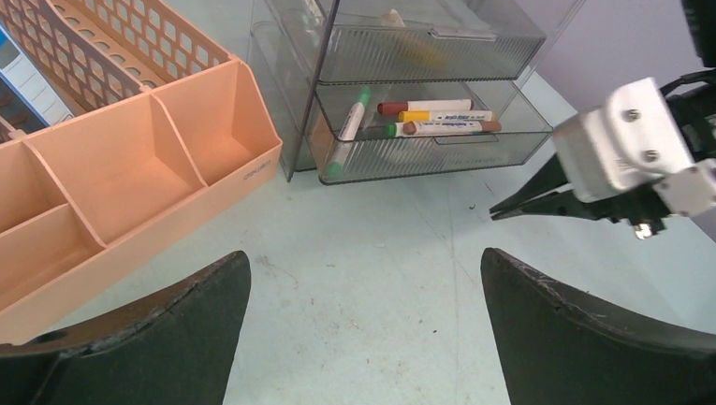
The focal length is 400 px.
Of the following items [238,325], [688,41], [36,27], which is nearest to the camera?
[238,325]

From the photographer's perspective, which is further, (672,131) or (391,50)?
(391,50)

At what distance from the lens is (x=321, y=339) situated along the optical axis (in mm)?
301

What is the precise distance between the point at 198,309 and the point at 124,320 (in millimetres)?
23

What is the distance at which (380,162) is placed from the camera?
1.063ft

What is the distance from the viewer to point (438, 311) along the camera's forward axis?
34.8 cm

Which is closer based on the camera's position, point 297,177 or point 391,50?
point 391,50

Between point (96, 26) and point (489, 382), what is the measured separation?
1.679 ft

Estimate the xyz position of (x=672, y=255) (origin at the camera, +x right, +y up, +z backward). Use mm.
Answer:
(408, -69, -505)

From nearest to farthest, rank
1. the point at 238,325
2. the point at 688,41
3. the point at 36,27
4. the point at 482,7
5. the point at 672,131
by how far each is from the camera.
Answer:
the point at 238,325 < the point at 672,131 < the point at 36,27 < the point at 482,7 < the point at 688,41

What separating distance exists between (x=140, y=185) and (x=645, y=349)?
0.327m

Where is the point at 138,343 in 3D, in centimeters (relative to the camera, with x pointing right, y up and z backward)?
(-4.3, -2.8, -7.8)

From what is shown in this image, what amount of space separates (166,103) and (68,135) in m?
0.068

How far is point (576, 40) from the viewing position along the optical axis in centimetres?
70.0

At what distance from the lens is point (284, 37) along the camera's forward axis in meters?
0.342

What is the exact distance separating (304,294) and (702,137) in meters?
0.278

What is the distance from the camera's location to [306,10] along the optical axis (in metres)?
0.298

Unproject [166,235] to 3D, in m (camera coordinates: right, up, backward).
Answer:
(-0.141, -0.024, -0.298)

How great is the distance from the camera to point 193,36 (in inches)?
13.70

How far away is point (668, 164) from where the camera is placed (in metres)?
0.169

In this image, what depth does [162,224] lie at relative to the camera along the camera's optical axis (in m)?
0.284

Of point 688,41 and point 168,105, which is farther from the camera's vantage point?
point 688,41

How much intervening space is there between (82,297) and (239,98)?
7.69 inches
